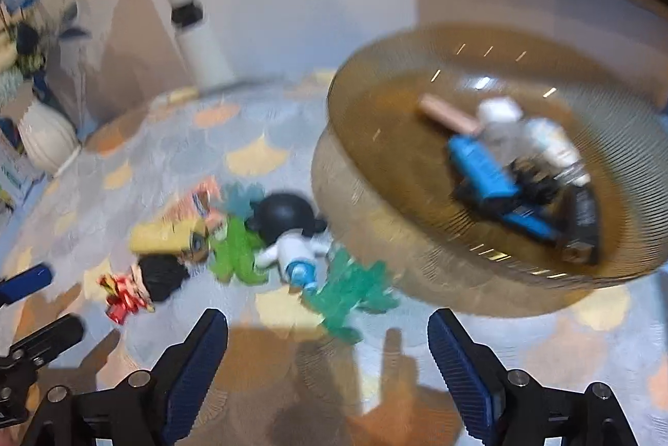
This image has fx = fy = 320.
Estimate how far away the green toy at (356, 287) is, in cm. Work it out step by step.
Actual span ~ 4.5 cm
Edge pixels: (324, 318), (383, 262)
Span in pixels = sqrt((383 - 324)**2 + (318 - 262)**2) = 81 px
Distance = focal length * actual span / span in pixels = 320 * 4.5 / 81 = 17.8 cm
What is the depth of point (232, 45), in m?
0.359
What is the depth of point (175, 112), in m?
0.331
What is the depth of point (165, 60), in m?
0.382
